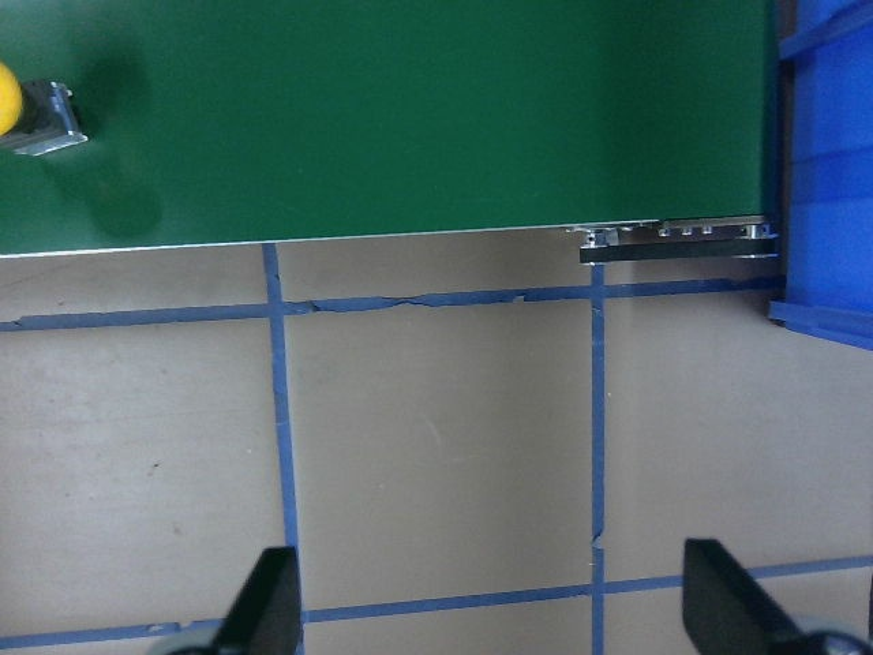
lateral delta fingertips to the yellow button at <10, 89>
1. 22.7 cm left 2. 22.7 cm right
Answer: 1. 22.7 cm left
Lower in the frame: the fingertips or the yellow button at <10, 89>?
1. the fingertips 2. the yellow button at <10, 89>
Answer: 1. the fingertips
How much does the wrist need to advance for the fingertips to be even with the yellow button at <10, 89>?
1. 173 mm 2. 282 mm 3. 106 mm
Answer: 1. 173 mm
